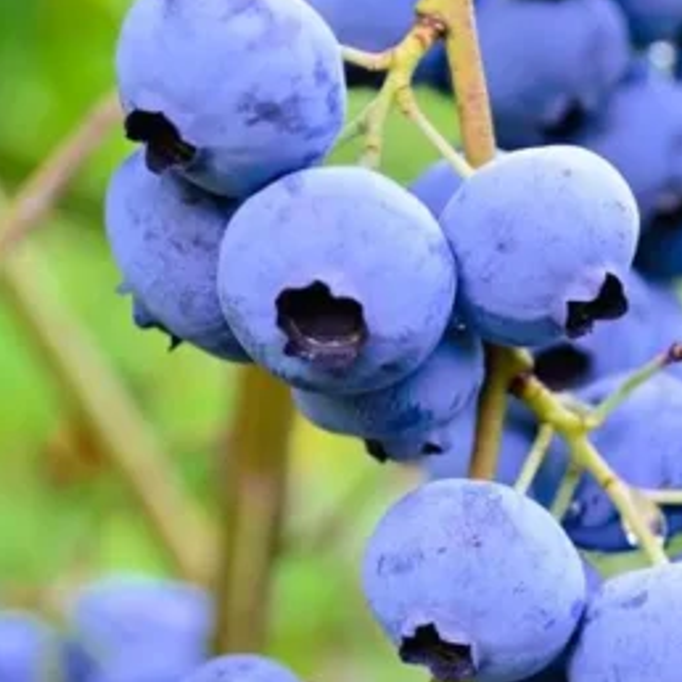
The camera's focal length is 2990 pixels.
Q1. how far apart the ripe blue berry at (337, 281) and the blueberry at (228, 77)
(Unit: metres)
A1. Approximately 0.015 metres.

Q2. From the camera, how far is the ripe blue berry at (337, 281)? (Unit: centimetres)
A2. Approximately 19.4 centimetres.

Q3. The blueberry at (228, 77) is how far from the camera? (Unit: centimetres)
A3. Approximately 19.6 centimetres.

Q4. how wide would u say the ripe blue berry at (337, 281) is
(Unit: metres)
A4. Approximately 0.015 metres.

